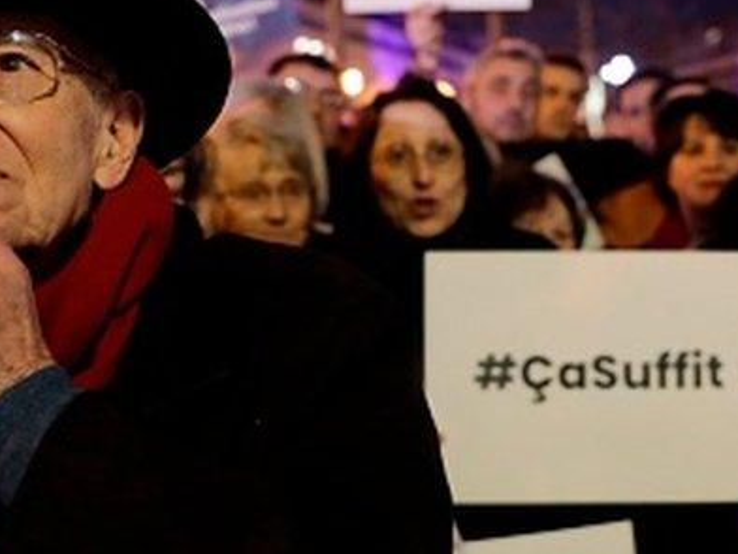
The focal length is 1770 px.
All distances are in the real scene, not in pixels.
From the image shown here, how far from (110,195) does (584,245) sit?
3.73 meters

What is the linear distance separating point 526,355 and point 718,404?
469 millimetres

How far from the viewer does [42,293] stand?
207 cm

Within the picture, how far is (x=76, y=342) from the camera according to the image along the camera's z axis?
2.04 metres

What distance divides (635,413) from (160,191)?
217cm

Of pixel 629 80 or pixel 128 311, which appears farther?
pixel 629 80

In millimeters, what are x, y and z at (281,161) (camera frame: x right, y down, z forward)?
(-241, -319, 4873)

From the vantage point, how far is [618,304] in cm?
415

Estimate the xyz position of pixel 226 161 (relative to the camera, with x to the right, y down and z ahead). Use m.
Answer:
(-0.39, -0.32, 4.88)

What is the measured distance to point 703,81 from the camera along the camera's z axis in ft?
24.5

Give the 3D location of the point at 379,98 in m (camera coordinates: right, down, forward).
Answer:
(0.03, -0.55, 5.42)

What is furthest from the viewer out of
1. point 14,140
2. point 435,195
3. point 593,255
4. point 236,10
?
point 236,10

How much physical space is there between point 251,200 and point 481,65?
3.09 metres

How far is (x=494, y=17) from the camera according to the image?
112ft

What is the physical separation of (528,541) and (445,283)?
662 mm

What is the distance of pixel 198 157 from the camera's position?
4.95 meters

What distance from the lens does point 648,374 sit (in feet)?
13.6

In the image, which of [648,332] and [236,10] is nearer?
[648,332]

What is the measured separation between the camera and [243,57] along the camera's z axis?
8954 millimetres

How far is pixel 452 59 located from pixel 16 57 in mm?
72397

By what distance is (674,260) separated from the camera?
4.17m

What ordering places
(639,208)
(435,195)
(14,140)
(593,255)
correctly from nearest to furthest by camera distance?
(14,140), (593,255), (435,195), (639,208)

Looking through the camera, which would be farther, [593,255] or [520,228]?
[520,228]
